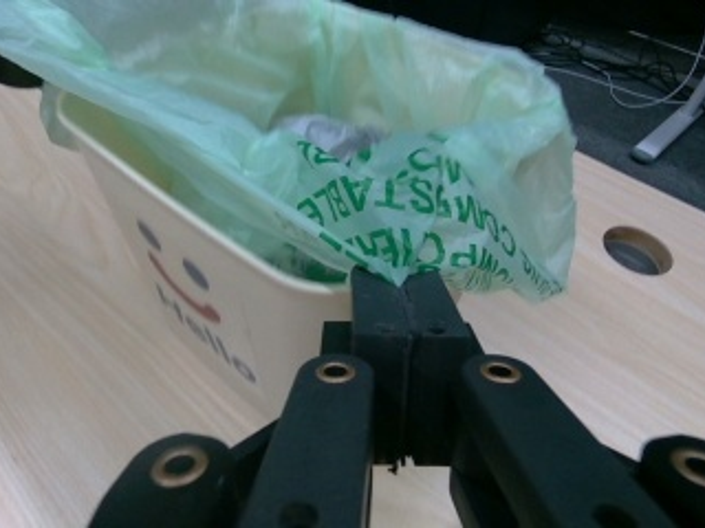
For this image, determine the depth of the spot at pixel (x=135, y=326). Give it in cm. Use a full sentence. The distance from the camera to the spot at pixel (x=135, y=326) is 28.3 cm.
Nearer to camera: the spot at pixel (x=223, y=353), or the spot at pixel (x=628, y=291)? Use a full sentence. Of the spot at pixel (x=628, y=291) and the spot at pixel (x=223, y=353), the one nearer the lens is the spot at pixel (x=223, y=353).
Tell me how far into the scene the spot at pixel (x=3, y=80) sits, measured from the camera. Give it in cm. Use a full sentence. Seen from the camera, the spot at pixel (x=3, y=80) lies at a depth of 19.4 cm.
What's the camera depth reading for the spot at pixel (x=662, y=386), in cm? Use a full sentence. From the lens, the spot at pixel (x=662, y=386) is about 28.1 cm away.
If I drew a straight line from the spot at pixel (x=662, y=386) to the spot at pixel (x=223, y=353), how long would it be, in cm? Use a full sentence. The distance from the spot at pixel (x=662, y=386) to the spot at pixel (x=223, y=353) is 25.1 cm.
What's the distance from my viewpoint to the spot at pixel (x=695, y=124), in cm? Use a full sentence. The z-distance from the camera to the spot at pixel (x=695, y=124) is 165.5 cm.
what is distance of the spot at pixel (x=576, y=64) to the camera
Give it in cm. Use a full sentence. The spot at pixel (x=576, y=64) lies at roughly 187.9 cm from the camera.
